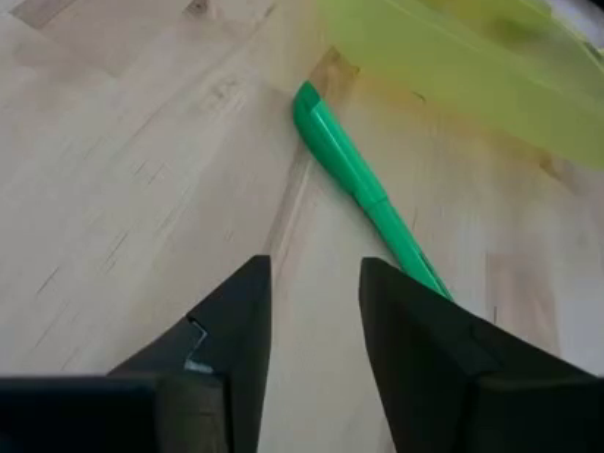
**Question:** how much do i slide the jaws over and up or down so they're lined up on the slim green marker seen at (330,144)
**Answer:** 0.5 inches to the right, 0.3 inches up

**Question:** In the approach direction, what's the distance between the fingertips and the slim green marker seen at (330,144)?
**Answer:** Roughly 3.9 inches

